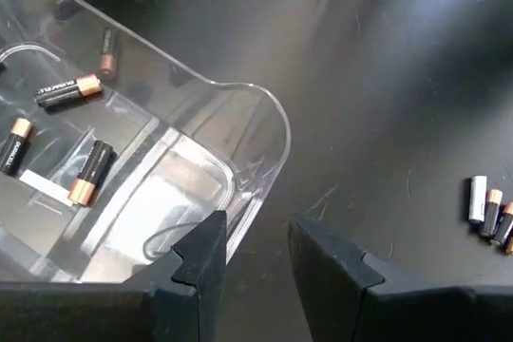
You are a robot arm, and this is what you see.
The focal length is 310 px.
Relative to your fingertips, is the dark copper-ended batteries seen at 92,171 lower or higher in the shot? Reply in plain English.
The dark copper-ended batteries seen at 92,171 is higher in the shot.

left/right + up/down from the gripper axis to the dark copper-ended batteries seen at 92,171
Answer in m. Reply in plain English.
To line the gripper up with the dark copper-ended batteries seen at 92,171 in its own frame, it should move 0.111m left and 0.021m down.

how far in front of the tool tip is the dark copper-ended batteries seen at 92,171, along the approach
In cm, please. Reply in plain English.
For the fingertips to be even with the dark copper-ended batteries seen at 92,171, the arm must advance 11.7cm.

